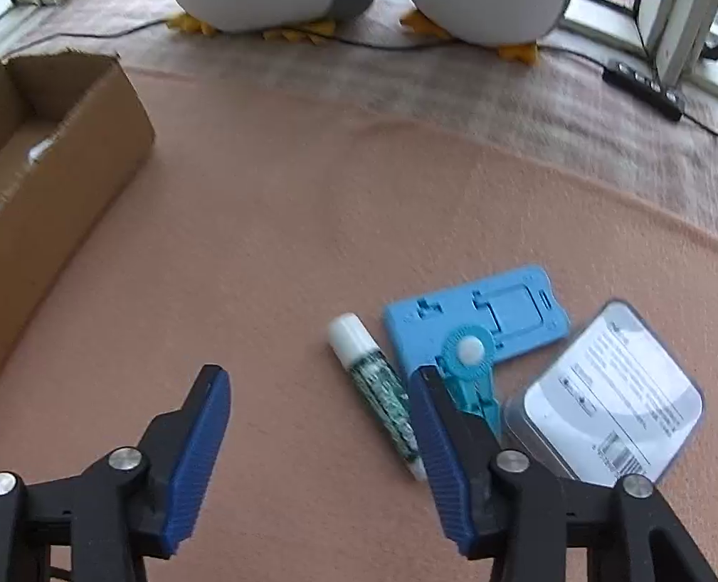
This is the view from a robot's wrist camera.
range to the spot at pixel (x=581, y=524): 67 millimeters
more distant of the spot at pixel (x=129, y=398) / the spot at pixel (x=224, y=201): the spot at pixel (x=224, y=201)
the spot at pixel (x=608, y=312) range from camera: 158 millimeters
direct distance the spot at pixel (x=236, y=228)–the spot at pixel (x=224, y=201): 20 millimeters
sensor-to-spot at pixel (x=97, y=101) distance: 176 millimeters
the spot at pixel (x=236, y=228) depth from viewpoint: 211 millimeters
